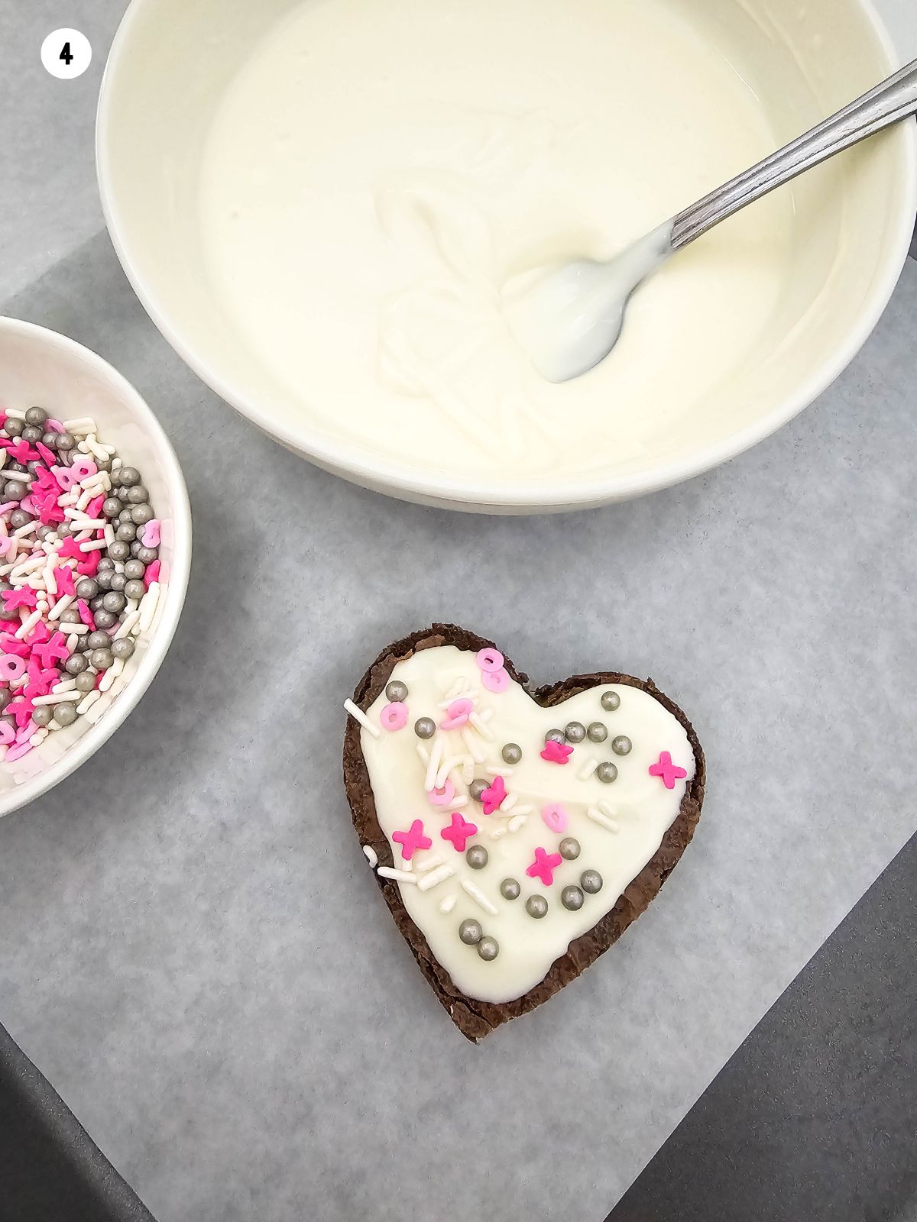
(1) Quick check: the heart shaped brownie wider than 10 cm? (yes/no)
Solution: No
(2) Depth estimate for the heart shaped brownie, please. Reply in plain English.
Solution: The camera is separated from the heart shaped brownie by 25 cm.
